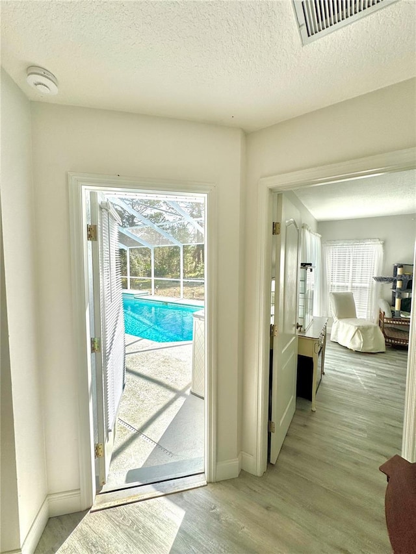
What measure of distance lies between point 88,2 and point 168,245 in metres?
7.50

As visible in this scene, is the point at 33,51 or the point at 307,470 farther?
the point at 307,470

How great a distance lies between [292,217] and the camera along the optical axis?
201 centimetres

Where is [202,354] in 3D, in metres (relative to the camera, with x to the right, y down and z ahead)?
(-0.06, 0.91, 2.63)

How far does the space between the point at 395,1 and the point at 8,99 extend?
5.40ft

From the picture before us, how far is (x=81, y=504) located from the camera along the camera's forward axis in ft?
4.76

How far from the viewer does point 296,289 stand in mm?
2221

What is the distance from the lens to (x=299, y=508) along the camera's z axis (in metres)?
1.47

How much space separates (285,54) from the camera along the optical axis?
99cm

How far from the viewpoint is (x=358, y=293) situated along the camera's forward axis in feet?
16.4

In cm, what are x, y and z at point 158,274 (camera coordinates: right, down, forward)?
(-193, -10, 877)

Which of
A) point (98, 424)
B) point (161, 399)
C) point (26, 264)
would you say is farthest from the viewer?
point (161, 399)

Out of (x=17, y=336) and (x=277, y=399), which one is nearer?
(x=17, y=336)

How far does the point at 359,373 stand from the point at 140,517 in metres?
3.33

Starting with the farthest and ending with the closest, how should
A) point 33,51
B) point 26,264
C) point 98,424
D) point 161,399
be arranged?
point 161,399
point 98,424
point 26,264
point 33,51

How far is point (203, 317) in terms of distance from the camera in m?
2.67

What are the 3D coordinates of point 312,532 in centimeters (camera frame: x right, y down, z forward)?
(62, 151, 133)

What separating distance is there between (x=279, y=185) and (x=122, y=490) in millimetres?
2389

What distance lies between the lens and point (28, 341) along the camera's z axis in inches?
49.1

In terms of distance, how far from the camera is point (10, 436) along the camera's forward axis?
3.62ft

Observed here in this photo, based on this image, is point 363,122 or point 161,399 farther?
point 161,399

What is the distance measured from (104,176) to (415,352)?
1973mm

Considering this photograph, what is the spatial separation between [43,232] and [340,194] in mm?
3459
